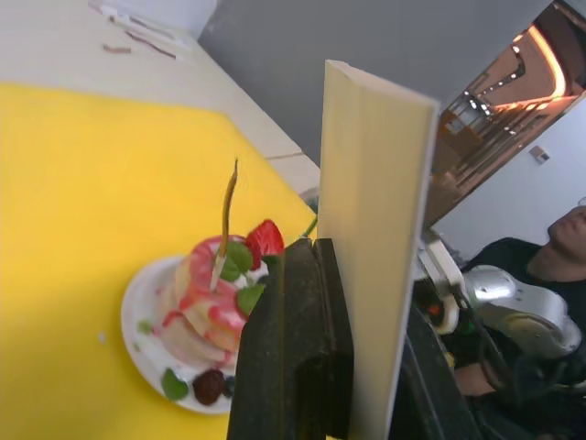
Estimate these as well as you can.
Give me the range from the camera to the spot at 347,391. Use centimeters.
6.0 centimeters
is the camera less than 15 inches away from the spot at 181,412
yes
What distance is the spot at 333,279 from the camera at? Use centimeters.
6.7 centimeters
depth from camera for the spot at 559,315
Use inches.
13.0 inches
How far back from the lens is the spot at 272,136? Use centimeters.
71.1 centimeters
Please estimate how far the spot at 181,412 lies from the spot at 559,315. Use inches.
13.3 inches
